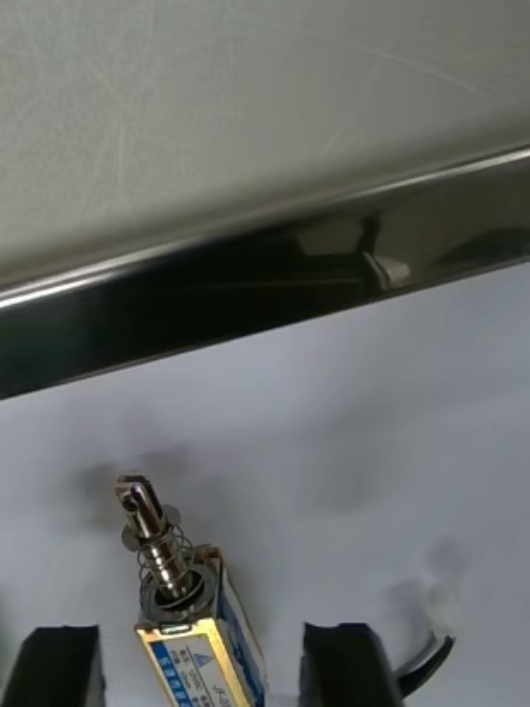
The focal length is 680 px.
The distance from the camera to the surface at (467, 354) is 10.9 centimeters.
The estimated distance from the surface at (265, 42) to the surface at (235, 676) is 9.6 centimeters.
The z-distance from the camera to the surface at (235, 676) is 11.0 centimeters.
The actual distance between the surface at (107, 410) and the surface at (414, 301) is close to 5.0 centimeters.
Between the surface at (265, 42) and the surface at (436, 383), the one closer to the camera is the surface at (265, 42).
The camera sees the surface at (146, 179) at a depth of 9.0 centimeters.
The 3D distance between the surface at (146, 179) and the surface at (436, 383) comes to 5.6 centimeters.
Measured from the camera, the surface at (414, 301) is 10.3 centimeters away.
